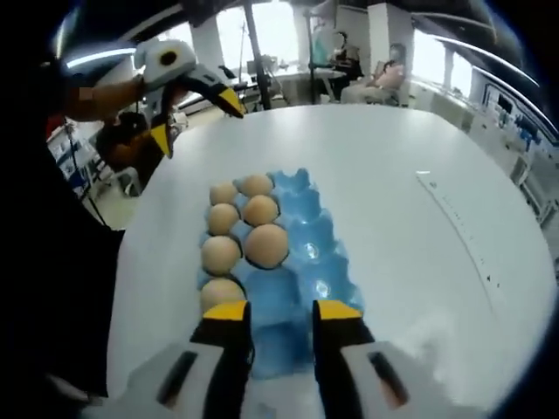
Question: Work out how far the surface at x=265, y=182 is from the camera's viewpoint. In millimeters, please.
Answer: 205 mm

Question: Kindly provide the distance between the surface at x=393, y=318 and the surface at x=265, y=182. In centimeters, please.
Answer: 19.5 cm

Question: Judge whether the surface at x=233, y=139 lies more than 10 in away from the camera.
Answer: yes

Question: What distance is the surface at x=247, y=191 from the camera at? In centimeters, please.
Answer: 20.5 cm

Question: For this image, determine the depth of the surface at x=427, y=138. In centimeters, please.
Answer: 32.6 cm

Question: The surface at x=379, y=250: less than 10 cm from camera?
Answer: no

